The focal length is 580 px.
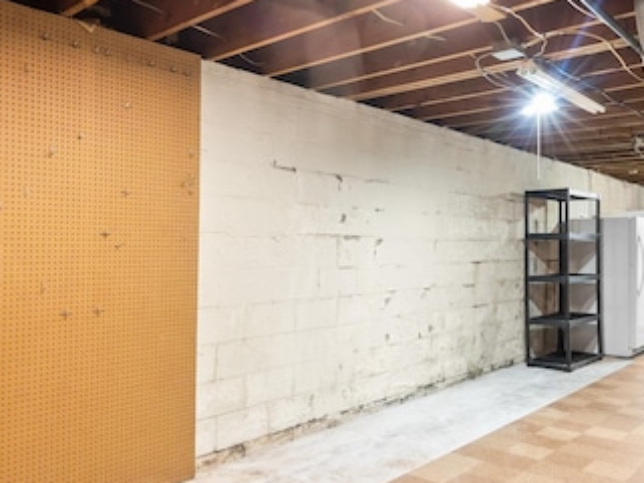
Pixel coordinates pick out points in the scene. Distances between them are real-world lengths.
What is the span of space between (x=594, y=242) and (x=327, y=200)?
397cm

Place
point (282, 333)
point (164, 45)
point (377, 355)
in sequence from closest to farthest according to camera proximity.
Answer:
point (164, 45)
point (282, 333)
point (377, 355)

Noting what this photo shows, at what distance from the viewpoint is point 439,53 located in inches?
131

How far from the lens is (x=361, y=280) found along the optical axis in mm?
4450

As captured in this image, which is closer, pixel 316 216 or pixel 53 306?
pixel 53 306

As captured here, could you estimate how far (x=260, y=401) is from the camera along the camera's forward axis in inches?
145

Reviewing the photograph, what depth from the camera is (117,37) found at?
293 centimetres

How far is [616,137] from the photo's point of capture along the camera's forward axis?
5.84 metres

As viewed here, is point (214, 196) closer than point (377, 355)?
Yes

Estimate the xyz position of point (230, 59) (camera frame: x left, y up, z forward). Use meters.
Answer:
(0.56, 1.12, 3.54)

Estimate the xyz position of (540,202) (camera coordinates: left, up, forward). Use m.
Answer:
(-2.63, 0.48, 6.84)

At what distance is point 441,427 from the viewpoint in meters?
4.17

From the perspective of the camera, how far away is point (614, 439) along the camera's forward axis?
386 centimetres

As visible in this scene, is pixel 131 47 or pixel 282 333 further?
pixel 282 333

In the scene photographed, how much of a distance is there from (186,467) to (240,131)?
6.48ft

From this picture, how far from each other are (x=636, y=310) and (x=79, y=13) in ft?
21.5

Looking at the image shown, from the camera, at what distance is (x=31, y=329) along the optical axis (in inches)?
104

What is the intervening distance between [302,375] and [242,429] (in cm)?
59

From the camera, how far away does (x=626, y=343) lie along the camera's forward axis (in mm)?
6678

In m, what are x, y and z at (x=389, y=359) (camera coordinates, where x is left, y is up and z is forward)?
(-0.56, -0.96, 4.72)

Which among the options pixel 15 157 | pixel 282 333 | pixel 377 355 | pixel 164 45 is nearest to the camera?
pixel 15 157

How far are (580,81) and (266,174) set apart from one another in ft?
7.34

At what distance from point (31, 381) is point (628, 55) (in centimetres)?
369
